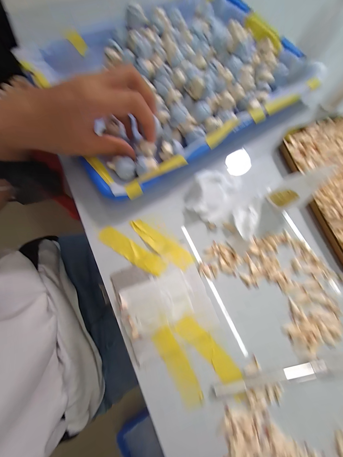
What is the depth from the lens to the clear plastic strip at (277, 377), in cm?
15.4
